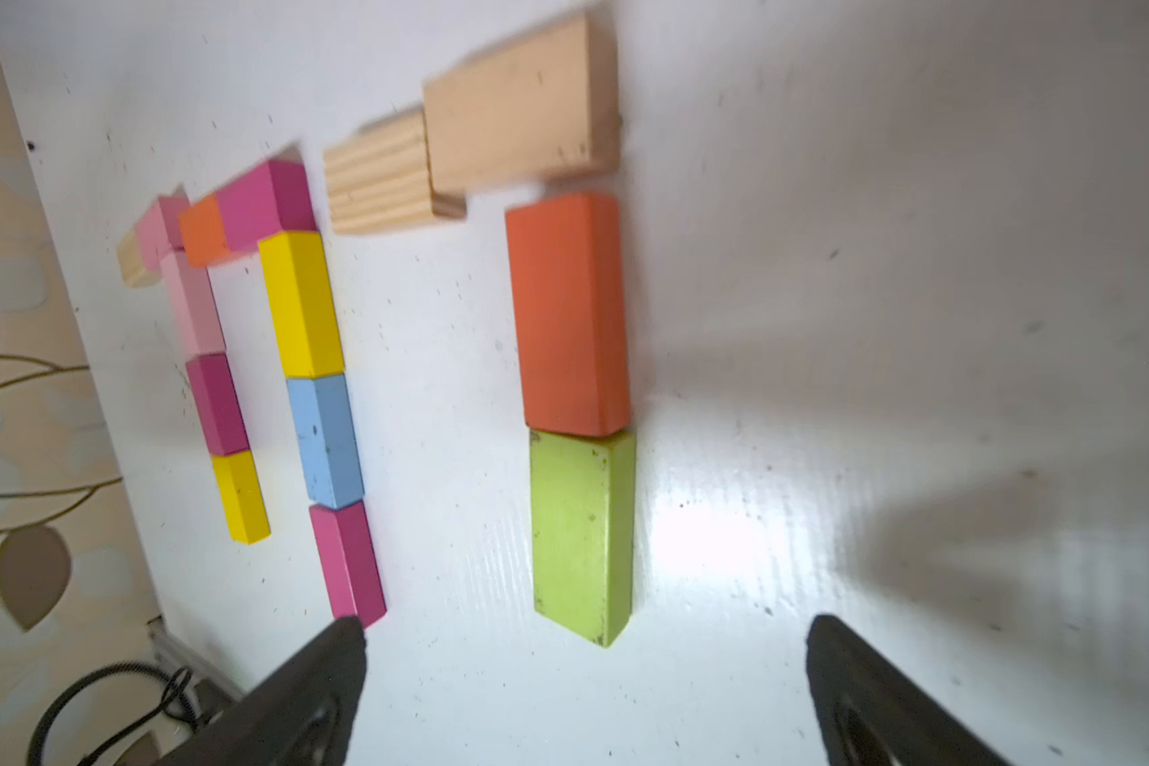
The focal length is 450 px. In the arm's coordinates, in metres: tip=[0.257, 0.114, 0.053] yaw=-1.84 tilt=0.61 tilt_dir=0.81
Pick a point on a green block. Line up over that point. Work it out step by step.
Green block: pixel (581, 533)
Where the gripper would land: (668, 541)
Offset right in the picture ≈ -0.022 m
Offset up in the picture ≈ 0.003 m
Picture right, in the arm's axes = (cos(yaw), sin(yaw)) = (cos(-1.84), sin(-1.84)) = (-0.266, -0.964)
Picture up, in the arm's axes = (-sin(yaw), cos(yaw)) = (0.964, -0.266)
Move = offset right × picture right + offset up × picture up = -0.022 × (-0.266, -0.964) + 0.003 × (0.964, -0.266) = (0.009, 0.020) m
New position = tip + move = (0.257, 0.114) + (0.009, 0.020) = (0.266, 0.134) m
Length of the move = √(0.009² + 0.020²) = 0.022 m
Already lined up (within 0.02 m)? 0.022 ≥ 0.02, so no
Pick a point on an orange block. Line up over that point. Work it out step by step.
Orange block: pixel (570, 310)
Where the gripper would land: (668, 541)
Offset right in the picture ≈ -0.023 m
Offset up in the picture ≈ 0.065 m
Picture right, in the arm's axes = (cos(yaw), sin(yaw)) = (cos(-1.84), sin(-1.84)) = (-0.266, -0.964)
Picture up, in the arm's axes = (-sin(yaw), cos(yaw)) = (0.964, -0.266)
Move = offset right × picture right + offset up × picture up = -0.023 × (-0.266, -0.964) + 0.065 × (0.964, -0.266) = (0.069, 0.005) m
New position = tip + move = (0.257, 0.114) + (0.069, 0.005) = (0.326, 0.119) m
Length of the move = √(0.069² + 0.005²) = 0.069 m
Already lined up (within 0.02 m)? 0.069 ≥ 0.02, so no
